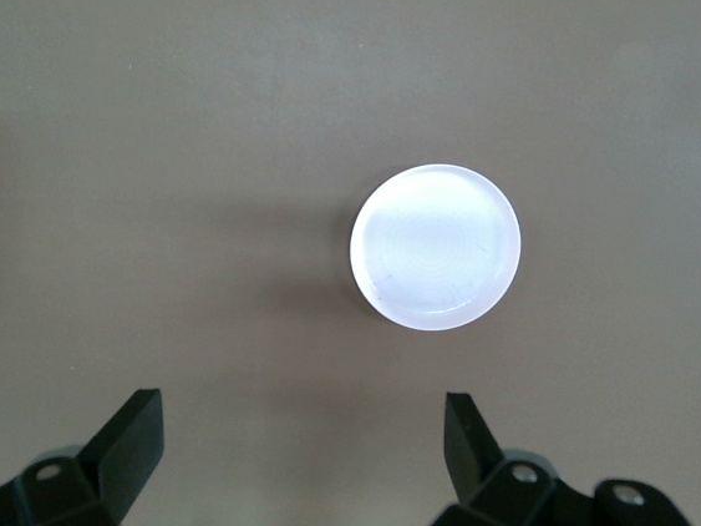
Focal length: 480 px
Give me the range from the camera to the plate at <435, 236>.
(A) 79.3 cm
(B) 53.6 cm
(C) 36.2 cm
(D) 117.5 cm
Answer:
(B)
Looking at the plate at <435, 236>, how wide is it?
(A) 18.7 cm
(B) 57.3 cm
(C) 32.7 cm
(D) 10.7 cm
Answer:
(A)
